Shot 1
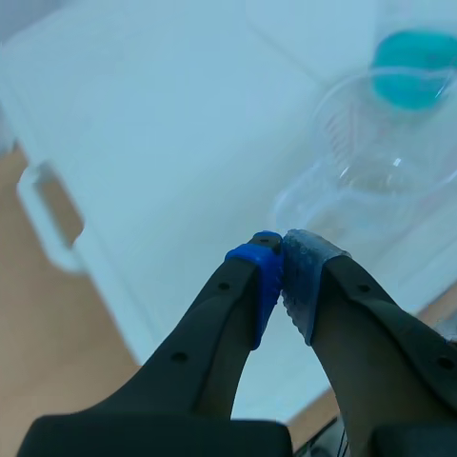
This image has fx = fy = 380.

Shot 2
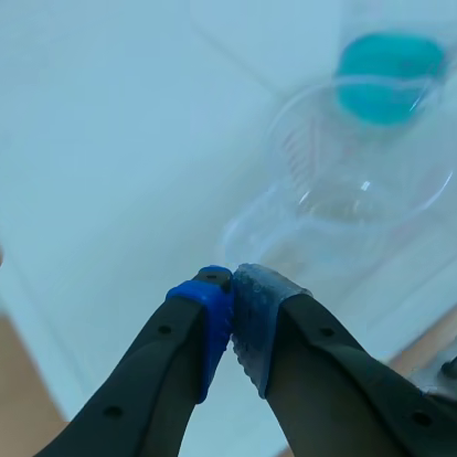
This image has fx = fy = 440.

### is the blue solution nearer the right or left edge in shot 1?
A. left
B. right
B.

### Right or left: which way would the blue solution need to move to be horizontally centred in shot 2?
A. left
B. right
A.

